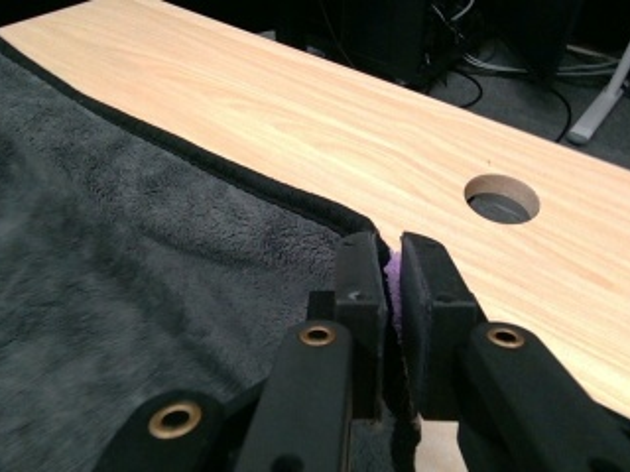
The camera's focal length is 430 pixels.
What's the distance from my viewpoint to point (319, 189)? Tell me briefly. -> I'd say 11.5 inches.
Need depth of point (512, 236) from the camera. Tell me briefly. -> Point (512, 236) sits about 10.1 inches away.
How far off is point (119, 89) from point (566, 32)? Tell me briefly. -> The distance is about 58.0 inches.
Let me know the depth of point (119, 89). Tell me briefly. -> Close to 15.5 inches.
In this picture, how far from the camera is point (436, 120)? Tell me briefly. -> Approximately 13.6 inches.
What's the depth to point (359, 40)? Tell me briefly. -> It's 63.8 inches away.
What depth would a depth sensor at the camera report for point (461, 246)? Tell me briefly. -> Looks like 10.0 inches.
